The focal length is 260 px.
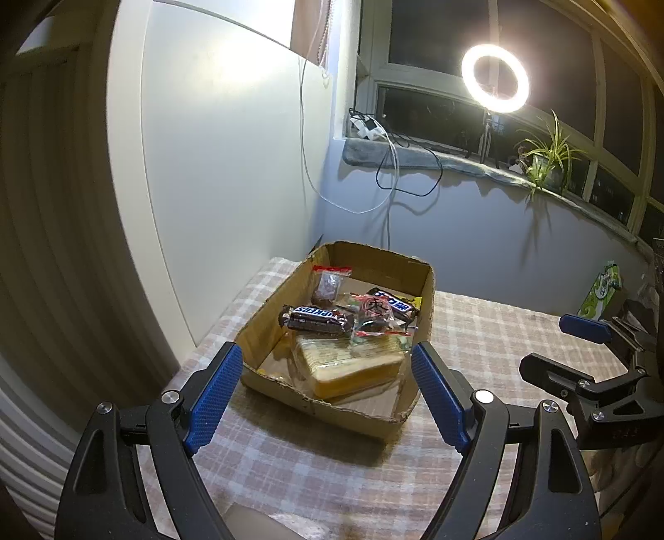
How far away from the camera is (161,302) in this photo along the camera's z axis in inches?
8.50

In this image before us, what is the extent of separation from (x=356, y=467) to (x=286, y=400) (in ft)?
0.295

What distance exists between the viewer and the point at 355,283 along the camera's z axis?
40.7 cm

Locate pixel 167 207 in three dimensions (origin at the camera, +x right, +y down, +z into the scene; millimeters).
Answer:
(-155, -66, 207)

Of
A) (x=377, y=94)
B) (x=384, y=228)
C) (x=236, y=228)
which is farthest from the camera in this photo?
(x=377, y=94)

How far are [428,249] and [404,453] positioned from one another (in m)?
0.688

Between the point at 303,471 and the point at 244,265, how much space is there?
1.002 feet

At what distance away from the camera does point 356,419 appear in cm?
17.4

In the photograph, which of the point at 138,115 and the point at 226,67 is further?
the point at 226,67

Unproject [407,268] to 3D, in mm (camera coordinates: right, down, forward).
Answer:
(121, -11, 374)

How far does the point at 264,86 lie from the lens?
298mm

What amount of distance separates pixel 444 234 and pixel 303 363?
67.0cm

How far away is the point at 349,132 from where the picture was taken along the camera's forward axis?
0.803m

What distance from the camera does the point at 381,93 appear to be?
1.148m

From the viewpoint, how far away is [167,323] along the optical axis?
0.227 m

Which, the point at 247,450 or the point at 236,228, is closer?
the point at 247,450

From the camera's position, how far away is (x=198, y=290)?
287mm

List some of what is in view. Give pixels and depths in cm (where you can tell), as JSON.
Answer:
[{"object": "snacks", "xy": [344, 327], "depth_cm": 25.7}, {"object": "cardboard box", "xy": [425, 290]}]
